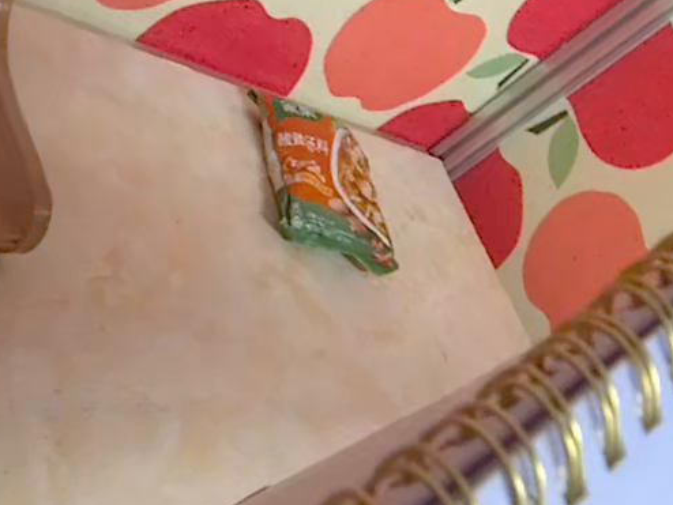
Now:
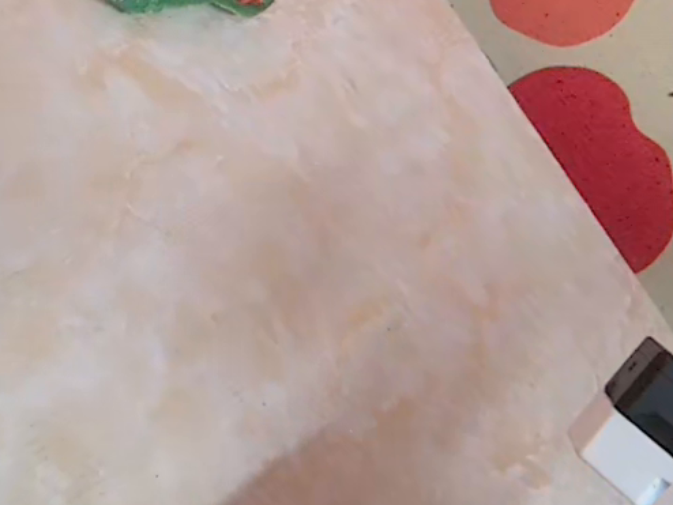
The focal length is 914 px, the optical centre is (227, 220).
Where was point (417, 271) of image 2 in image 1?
out of view
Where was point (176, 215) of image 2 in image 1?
[310, 404]
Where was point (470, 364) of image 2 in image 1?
out of view
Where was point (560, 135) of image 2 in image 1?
hidden
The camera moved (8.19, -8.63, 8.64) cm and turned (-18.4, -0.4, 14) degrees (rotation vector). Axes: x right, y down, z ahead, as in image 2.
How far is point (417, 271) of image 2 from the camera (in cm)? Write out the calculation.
In image 1: out of view, so can't triangulate
Depth by eye ≈ 55.8 cm
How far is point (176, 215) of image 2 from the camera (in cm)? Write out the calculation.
In image 1: (310, 404)
Lens distortion: small, but non-square pixels can throw off triangulation
Depth by eye ≈ 46.6 cm
